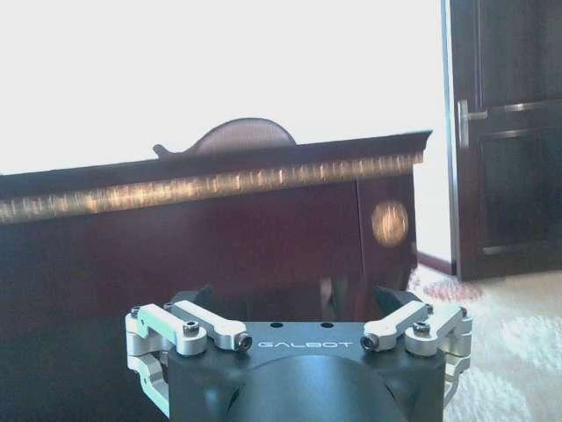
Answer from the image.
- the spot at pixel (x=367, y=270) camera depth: 383 mm
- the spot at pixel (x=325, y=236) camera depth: 379 mm
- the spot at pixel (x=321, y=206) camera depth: 372 mm
